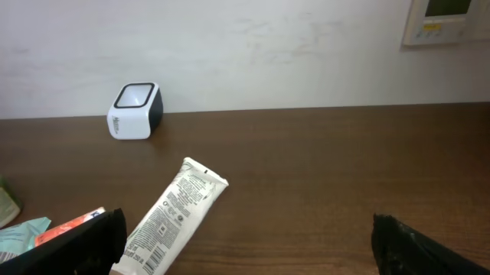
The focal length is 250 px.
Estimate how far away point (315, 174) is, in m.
0.393
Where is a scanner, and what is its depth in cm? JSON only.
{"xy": [135, 111], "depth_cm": 50.5}
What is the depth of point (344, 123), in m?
0.540
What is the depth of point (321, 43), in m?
0.554
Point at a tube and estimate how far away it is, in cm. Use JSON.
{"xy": [175, 214], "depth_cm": 28.4}
